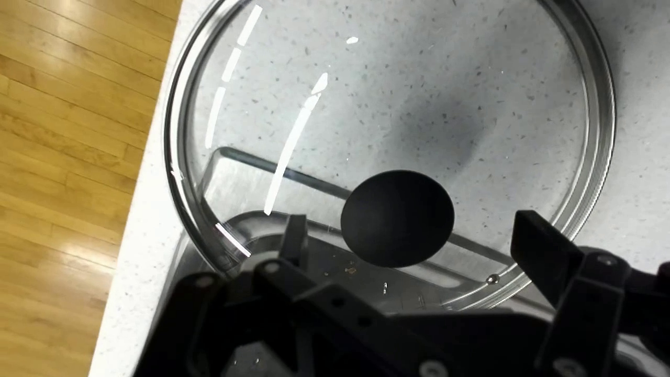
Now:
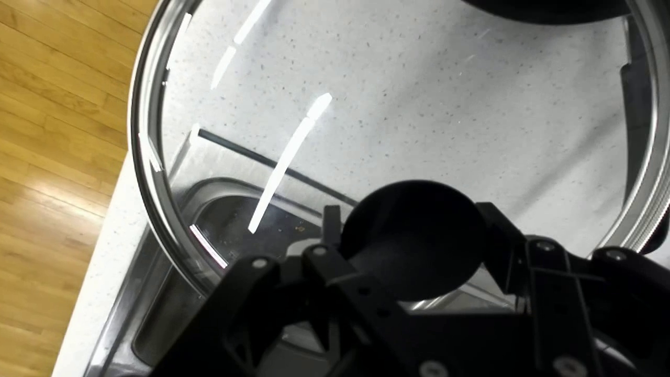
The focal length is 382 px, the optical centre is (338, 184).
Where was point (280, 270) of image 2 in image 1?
on the gripper
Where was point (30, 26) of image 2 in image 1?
[49, 83]
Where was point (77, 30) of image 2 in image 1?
[95, 82]
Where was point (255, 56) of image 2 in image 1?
[296, 35]
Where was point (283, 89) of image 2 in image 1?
[337, 79]
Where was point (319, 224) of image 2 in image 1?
hidden
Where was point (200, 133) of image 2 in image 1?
[225, 152]
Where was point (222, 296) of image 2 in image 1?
on the gripper
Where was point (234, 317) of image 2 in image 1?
on the gripper
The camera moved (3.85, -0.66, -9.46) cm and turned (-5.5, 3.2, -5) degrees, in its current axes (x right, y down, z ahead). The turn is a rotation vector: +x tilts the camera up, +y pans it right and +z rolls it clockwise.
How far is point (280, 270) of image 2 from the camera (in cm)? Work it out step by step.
In image 1: it moves with the camera, so can't triangulate
Estimated depth ≈ 11.7 cm
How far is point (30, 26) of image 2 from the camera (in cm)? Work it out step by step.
In image 1: (49, 83)
Lens distortion: small
With the camera's turn undone = (49, 83) rotated by (5.5, -3.2, 5) degrees = (15, 9)
Shift in y = 9 - 26 = -17 px
Pixels from centre = 9 - 184 = -175 px
Depth = (focal length * move down - pixels from centre * move ahead) / shift = (382 * (-0.66) - (-175) * (-9.46)) / (-17) = (-252.12 - 1655.5) / (-17) = -1907.62 / (-17) = 112.2 cm
